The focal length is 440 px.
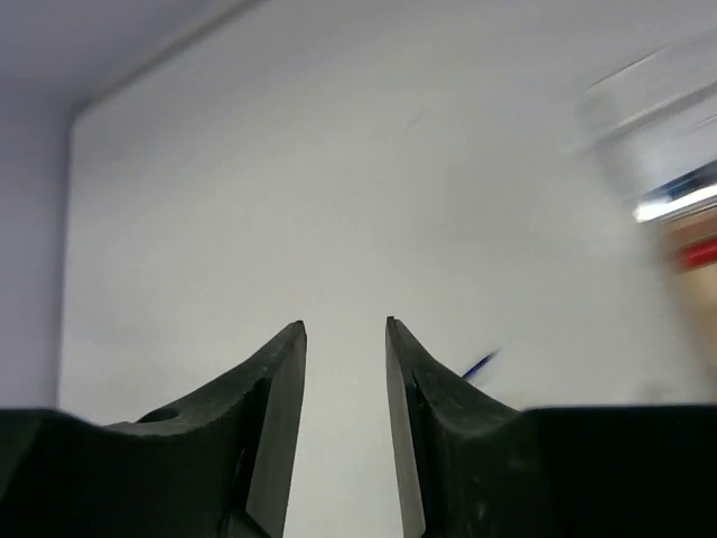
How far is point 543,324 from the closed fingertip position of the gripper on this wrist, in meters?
0.189

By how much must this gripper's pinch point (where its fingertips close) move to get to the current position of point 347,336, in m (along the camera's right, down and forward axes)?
(-0.006, 0.036, 0.233)

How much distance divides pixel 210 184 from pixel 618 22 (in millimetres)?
423

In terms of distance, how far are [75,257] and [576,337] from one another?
2.480 ft

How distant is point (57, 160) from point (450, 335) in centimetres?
74.8

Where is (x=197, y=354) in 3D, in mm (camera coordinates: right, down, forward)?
(-186, 94, 505)

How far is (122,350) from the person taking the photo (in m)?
0.606

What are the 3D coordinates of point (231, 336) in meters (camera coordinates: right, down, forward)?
(-0.138, 0.069, 0.474)

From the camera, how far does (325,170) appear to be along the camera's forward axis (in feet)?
1.367

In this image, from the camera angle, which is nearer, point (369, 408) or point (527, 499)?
point (527, 499)

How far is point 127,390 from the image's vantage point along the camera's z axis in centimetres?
58.8

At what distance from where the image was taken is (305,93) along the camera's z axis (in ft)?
1.451

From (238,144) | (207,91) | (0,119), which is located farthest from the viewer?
(0,119)

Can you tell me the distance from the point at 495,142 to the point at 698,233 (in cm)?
13.9

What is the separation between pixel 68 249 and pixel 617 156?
2.638ft

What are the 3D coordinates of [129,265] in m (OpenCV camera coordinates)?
(-0.324, -0.010, 0.616)

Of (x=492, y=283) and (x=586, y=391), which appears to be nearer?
(x=586, y=391)

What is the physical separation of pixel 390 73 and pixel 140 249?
1.376 feet

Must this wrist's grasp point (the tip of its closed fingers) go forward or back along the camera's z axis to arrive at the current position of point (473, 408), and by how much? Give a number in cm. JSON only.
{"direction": "back", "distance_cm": 7.3}

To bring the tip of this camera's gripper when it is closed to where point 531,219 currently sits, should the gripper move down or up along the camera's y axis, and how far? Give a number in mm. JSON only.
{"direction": "up", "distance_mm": 55}

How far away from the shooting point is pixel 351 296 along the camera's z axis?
38.5 cm

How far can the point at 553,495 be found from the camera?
30 millimetres

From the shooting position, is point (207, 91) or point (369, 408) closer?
point (369, 408)

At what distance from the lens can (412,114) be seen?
36.5 cm

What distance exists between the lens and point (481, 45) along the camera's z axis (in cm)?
33.4

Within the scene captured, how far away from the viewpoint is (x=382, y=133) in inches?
15.02

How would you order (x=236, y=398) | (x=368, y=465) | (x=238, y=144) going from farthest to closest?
(x=238, y=144), (x=368, y=465), (x=236, y=398)
